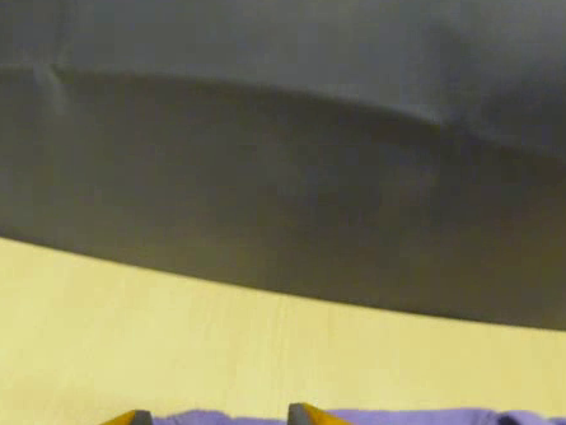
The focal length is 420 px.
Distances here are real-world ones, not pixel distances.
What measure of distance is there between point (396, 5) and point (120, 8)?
21.4cm

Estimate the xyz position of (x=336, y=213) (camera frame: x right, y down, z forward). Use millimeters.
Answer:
(46, 0, 343)

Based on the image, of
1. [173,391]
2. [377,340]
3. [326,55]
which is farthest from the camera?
[377,340]

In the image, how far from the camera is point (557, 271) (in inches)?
13.81

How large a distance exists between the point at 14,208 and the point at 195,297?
0.773 feet

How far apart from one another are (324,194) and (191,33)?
0.181 meters

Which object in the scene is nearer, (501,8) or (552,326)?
(501,8)

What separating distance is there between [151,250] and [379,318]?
0.753 feet

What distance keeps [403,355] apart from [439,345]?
0.044 meters

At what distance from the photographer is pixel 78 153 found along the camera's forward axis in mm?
336

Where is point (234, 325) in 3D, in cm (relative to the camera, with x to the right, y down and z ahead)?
(-3.8, 10.3, 31.5)

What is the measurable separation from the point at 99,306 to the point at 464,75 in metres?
0.360

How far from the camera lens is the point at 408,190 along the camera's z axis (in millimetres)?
328

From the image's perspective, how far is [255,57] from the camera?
0.947 ft

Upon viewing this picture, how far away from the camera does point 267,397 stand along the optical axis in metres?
0.253

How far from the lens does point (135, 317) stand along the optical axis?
0.299 metres

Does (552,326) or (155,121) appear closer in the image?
(155,121)

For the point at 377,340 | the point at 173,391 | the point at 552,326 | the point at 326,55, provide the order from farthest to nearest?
the point at 552,326, the point at 377,340, the point at 326,55, the point at 173,391

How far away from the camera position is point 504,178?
0.312 metres

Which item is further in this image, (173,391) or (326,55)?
(326,55)

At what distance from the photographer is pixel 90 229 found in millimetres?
373

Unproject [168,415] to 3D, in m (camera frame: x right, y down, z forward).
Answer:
(-0.069, 0.146, 0.220)

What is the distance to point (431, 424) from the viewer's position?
236 mm
